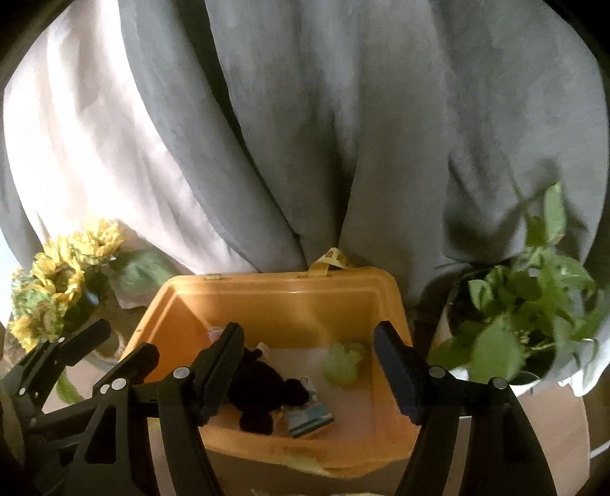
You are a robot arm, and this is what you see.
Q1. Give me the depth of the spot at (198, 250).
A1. 32.6 centimeters

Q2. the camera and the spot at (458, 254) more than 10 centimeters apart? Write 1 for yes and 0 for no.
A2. 1

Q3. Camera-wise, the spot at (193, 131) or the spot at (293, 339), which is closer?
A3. the spot at (193, 131)

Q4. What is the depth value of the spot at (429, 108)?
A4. 12.3 centimeters

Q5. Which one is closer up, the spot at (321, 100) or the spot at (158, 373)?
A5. the spot at (321, 100)

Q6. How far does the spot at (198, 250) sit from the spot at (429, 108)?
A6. 33.6 centimeters

